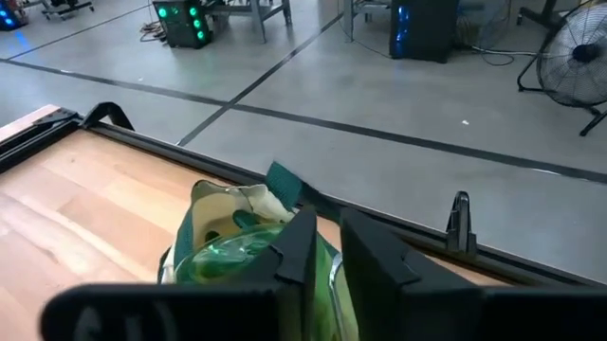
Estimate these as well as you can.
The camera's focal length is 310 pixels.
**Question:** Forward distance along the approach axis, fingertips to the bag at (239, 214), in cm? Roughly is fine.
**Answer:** 11 centimeters.

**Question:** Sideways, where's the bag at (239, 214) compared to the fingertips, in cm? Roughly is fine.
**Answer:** 6 centimeters left.

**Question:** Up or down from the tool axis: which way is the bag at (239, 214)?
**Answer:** Down.

